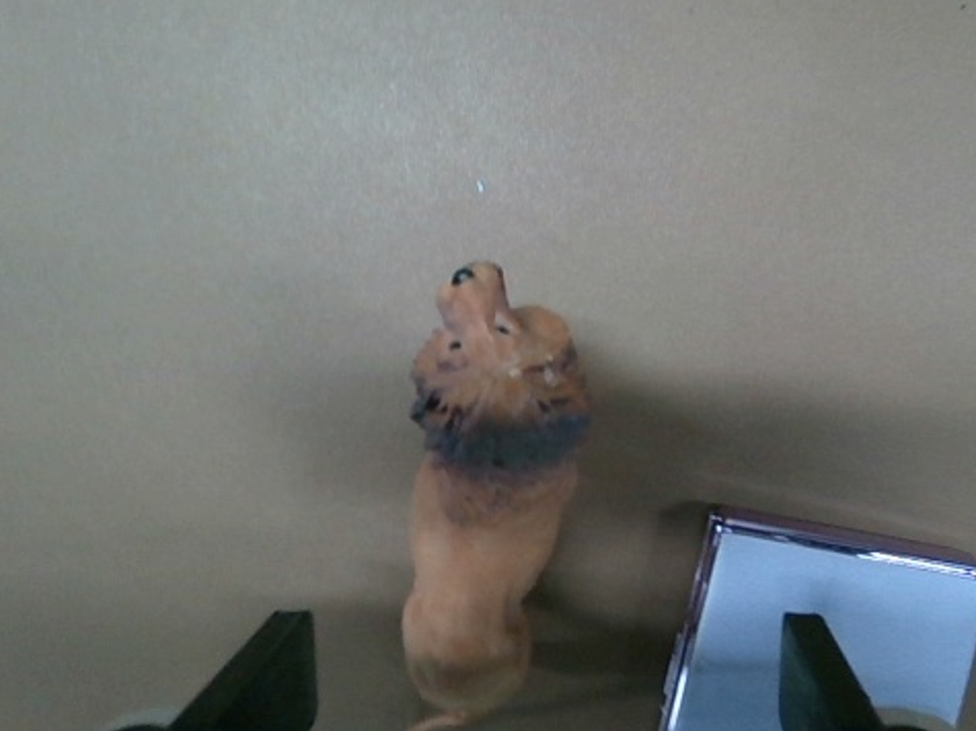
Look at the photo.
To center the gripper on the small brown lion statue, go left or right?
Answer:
Pretty sure it's left.
